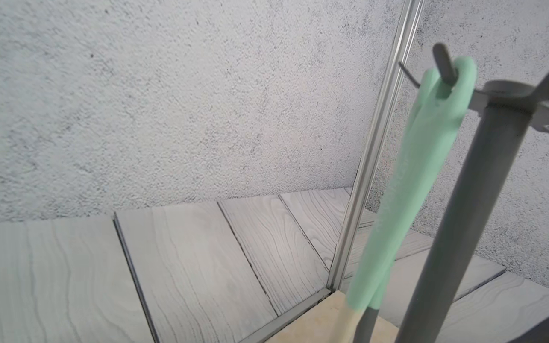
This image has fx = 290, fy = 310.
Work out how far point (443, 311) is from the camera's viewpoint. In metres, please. 0.125 meters.
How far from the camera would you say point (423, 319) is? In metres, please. 0.127 meters.
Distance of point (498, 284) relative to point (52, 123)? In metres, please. 0.702 meters.
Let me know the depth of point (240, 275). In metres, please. 0.464 meters.
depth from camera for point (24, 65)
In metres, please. 0.241 meters.
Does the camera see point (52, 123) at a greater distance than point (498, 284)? No.
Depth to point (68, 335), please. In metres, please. 0.283 meters.
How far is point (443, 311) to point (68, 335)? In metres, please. 0.327 meters.
